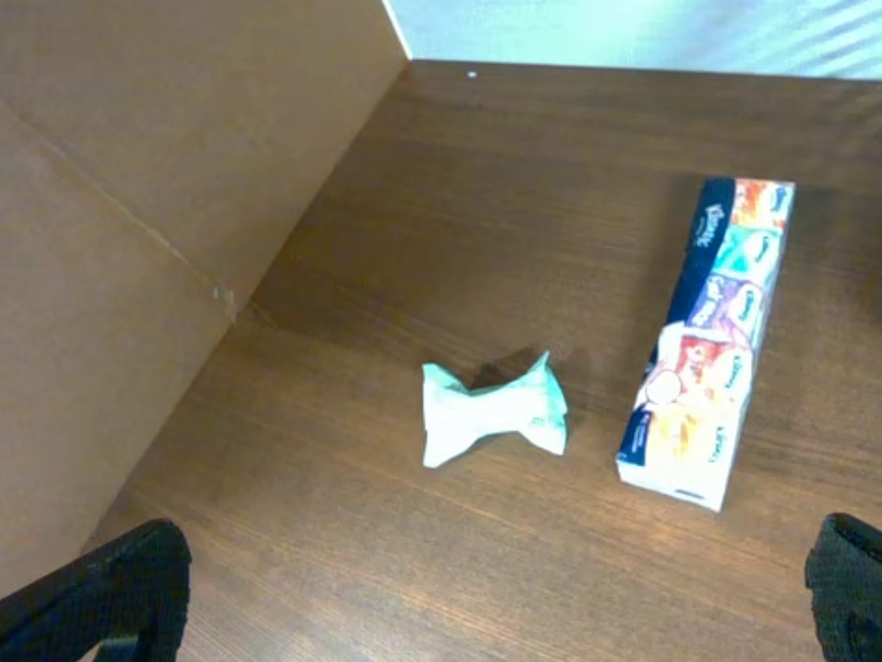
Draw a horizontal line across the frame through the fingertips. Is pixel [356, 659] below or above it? Pixel [356, 659] appears below the fingertips in the frame.
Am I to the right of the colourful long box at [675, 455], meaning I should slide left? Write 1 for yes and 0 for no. 0
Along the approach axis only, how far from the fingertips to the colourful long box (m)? Roughly 0.259 metres ahead of the tips.
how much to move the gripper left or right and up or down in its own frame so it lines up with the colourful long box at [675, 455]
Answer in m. It's 0.105 metres right and 0.177 metres down.
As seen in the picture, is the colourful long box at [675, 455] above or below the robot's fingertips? The colourful long box at [675, 455] appears above the robot's fingertips in the picture.
